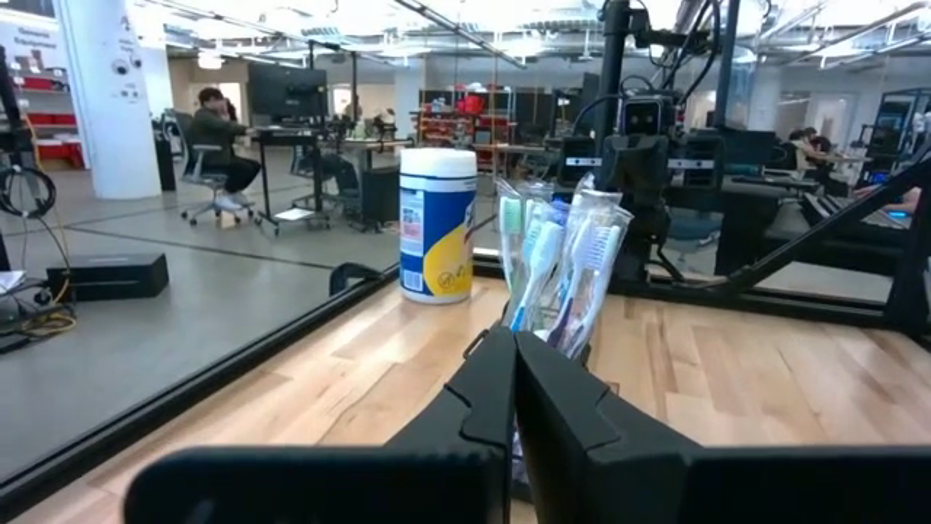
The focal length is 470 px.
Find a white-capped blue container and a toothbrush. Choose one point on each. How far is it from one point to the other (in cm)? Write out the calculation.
White-capped blue container: at (438, 169), depth ≈ 67.6 cm
Toothbrush: at (544, 249), depth ≈ 32.2 cm
Offset across the image ≈ 16.0 cm
Depth offset = 67.6 - 32.2 = 35.4 cm
Straight-line distance = √(offset across the image² + depth offset²) = √(16.0² + 35.4²) = 38.8 cm
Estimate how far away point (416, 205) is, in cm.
70.0
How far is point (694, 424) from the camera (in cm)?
46.4
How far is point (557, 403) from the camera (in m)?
0.070
